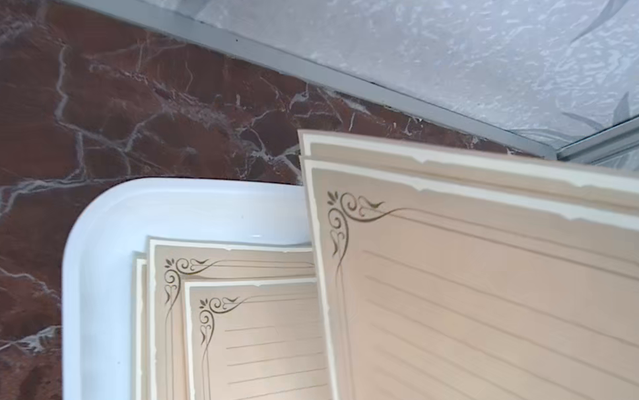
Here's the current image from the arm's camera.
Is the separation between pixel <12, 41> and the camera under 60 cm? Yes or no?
Yes
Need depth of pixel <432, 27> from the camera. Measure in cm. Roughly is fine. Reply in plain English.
46 cm, roughly.
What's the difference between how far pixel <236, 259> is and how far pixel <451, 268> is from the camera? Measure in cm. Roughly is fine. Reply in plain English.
Estimated 17 cm.
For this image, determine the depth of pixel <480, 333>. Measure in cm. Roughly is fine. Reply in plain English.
17 cm.
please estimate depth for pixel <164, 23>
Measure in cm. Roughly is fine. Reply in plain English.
39 cm, roughly.
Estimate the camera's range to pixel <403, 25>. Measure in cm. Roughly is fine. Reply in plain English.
I'd say 45 cm.
